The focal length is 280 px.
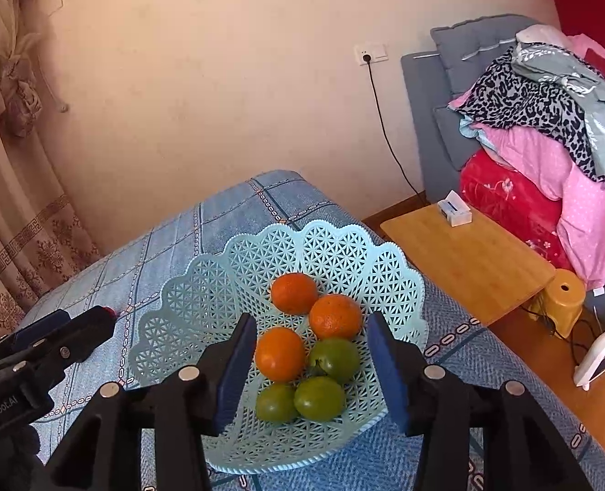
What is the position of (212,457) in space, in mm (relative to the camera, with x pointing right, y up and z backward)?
(-47, -108, -108)

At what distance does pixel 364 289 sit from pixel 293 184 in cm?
29.2

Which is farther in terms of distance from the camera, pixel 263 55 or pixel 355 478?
pixel 263 55

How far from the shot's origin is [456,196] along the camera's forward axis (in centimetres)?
95.9

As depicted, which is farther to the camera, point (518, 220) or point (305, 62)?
point (305, 62)

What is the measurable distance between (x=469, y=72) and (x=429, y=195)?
76.3 centimetres

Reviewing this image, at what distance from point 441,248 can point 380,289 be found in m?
0.784

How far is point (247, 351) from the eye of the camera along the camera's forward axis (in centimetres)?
10.0

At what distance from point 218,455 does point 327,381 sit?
0.250 ft

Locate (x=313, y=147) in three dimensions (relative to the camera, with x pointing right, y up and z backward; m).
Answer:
(0.048, 0.452, -1.249)

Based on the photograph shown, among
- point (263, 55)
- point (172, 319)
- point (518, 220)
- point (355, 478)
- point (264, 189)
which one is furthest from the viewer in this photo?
point (263, 55)

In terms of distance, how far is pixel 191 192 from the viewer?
3.823 ft

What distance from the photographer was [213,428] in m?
0.061

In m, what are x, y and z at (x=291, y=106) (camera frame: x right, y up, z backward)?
(-0.053, 0.610, -1.128)

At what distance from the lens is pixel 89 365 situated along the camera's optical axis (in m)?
0.271

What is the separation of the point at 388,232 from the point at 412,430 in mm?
1032

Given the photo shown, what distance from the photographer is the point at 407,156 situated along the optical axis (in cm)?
141.9

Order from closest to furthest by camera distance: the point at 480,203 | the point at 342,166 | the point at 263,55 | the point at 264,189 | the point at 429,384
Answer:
the point at 429,384
the point at 264,189
the point at 263,55
the point at 480,203
the point at 342,166

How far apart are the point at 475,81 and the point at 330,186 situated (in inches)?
37.30

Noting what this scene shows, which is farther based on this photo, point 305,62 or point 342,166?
point 342,166

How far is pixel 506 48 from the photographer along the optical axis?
95.6 centimetres

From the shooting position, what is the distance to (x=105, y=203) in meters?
1.038

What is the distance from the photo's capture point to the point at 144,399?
6.6 centimetres
